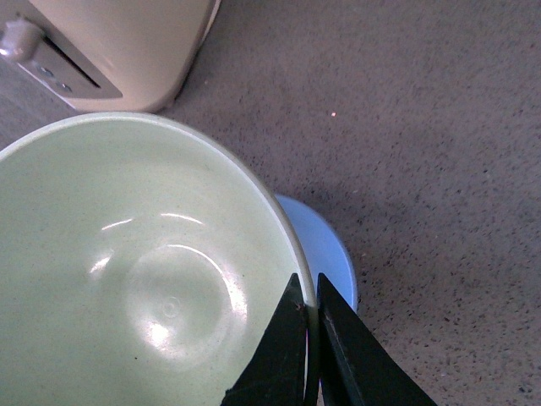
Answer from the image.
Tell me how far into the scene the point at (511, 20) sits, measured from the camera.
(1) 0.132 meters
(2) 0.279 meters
2
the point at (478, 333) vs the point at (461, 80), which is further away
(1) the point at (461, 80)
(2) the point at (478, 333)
1
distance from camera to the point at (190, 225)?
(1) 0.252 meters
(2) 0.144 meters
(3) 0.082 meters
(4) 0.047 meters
2
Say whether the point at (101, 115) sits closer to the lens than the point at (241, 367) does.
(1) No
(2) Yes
2
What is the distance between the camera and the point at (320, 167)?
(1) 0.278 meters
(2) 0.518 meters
1
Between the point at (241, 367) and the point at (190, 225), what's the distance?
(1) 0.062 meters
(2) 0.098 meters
1
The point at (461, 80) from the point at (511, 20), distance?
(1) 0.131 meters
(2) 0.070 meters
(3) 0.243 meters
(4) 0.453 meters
2
